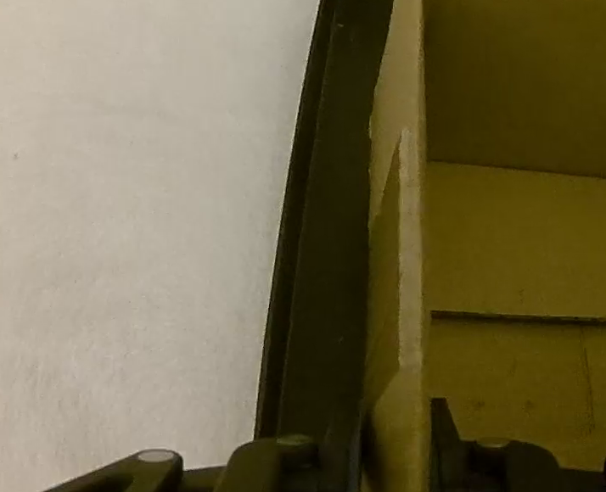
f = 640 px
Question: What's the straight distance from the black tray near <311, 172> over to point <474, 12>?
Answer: about 9.5 centimetres

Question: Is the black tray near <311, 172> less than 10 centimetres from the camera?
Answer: no

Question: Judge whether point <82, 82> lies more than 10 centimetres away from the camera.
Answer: yes

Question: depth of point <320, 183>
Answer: about 25.5 centimetres

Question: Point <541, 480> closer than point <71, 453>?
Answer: yes

